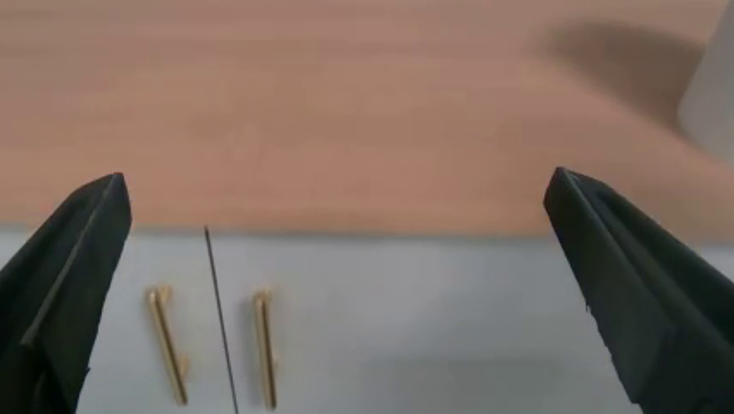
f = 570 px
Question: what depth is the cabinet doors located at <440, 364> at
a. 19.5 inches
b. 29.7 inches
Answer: a.

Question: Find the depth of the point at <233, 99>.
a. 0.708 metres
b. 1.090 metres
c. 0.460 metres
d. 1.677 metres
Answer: c.

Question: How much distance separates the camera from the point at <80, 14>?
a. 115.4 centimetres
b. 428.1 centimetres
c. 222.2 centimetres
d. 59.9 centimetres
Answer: d.

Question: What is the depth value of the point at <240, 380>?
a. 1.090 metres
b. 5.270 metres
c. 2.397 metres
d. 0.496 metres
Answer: d.

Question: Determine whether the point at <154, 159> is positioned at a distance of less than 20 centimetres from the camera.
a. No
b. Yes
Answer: a.

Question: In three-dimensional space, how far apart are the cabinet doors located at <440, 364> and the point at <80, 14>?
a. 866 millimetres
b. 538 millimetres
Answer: b.

